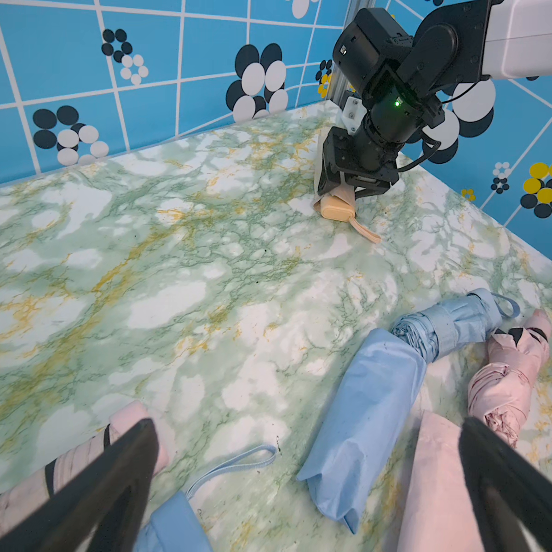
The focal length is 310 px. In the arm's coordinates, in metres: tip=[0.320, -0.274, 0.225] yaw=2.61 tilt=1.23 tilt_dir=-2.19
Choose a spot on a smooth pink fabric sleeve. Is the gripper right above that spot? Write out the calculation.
Smooth pink fabric sleeve: pixel (439, 526)
Going straight down, the gripper lands at: (240, 514)
Error right in the image ~ 0.154 m
Error up in the image ~ -0.007 m
Image right, in the arm's axes = (cos(yaw), sin(yaw)) = (cos(2.61), sin(2.61)) = (-0.862, 0.507)
Image up, in the arm's axes = (-sin(yaw), cos(yaw)) = (-0.507, -0.862)
Move = error right * image right + error up * image up = 0.154 * (-0.862, 0.507) + (-0.007) * (-0.507, -0.862) = (-0.129, 0.084) m
New position = tip + move = (0.320, -0.274) + (-0.129, 0.084) = (0.191, -0.190) m
Length of the move = sqrt((-0.129)**2 + 0.084**2) = 0.154 m
Lined up (within 0.02 m)? 0.154 >= 0.02, so no
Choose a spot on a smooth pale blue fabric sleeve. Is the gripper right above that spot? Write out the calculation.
Smooth pale blue fabric sleeve: pixel (365, 416)
Going straight down, the gripper lands at: (240, 514)
Error right in the image ~ 0.097 m
Error up in the image ~ 0.062 m
Image right, in the arm's axes = (cos(yaw), sin(yaw)) = (cos(2.61), sin(2.61)) = (-0.862, 0.507)
Image up, in the arm's axes = (-sin(yaw), cos(yaw)) = (-0.507, -0.862)
Move = error right * image right + error up * image up = 0.097 * (-0.862, 0.507) + 0.062 * (-0.507, -0.862) = (-0.115, -0.004) m
New position = tip + move = (0.320, -0.274) + (-0.115, -0.004) = (0.205, -0.278) m
Length of the move = sqrt((-0.115)**2 + (-0.004)**2) = 0.115 m
Lined up (within 0.02 m)? 0.115 >= 0.02, so no
